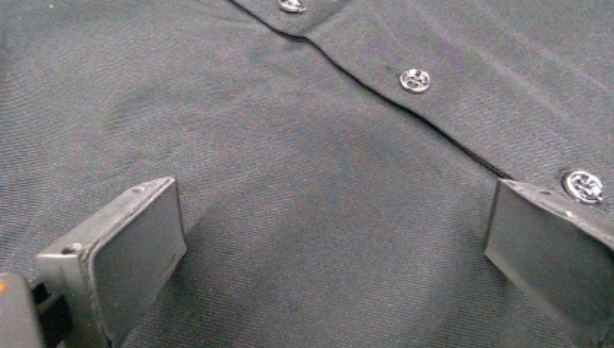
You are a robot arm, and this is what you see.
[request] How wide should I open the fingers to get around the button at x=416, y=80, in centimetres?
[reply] I'd put it at 1.1 cm.
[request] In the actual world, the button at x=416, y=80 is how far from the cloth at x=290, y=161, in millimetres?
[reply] About 59 mm, straight-line.
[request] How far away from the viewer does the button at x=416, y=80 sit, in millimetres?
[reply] Estimated at 120 mm.
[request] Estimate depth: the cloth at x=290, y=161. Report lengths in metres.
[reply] I'd say 0.106 m.
